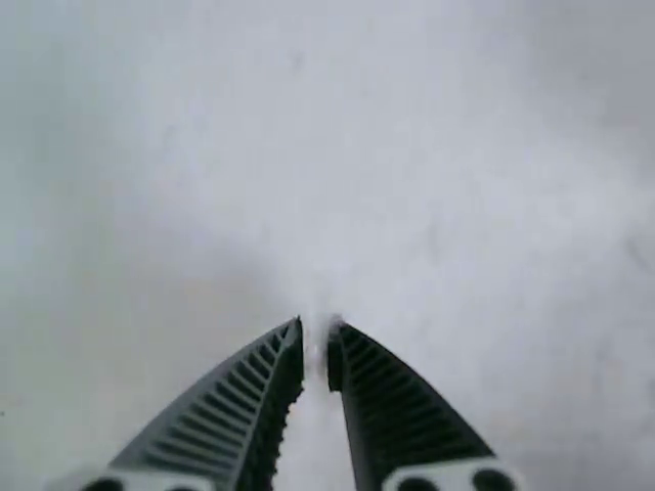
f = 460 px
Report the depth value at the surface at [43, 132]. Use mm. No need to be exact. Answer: ~172 mm
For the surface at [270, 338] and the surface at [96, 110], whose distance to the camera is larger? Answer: the surface at [96, 110]
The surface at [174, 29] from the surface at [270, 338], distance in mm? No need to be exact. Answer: ~128 mm
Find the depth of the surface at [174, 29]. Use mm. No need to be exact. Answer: ~178 mm
